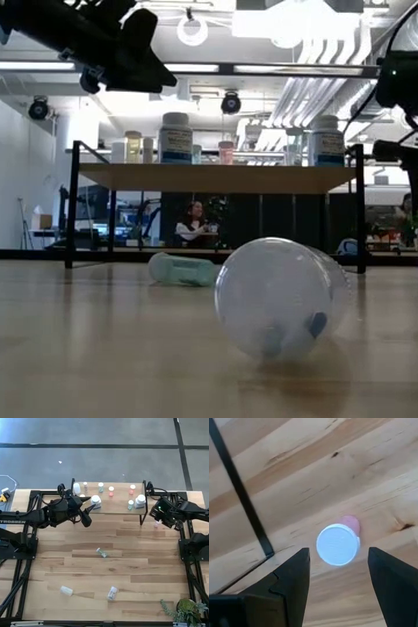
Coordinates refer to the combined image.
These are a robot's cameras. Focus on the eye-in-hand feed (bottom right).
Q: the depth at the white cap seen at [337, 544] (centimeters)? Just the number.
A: 12.1
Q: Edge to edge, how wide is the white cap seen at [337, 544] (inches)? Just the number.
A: 1.1
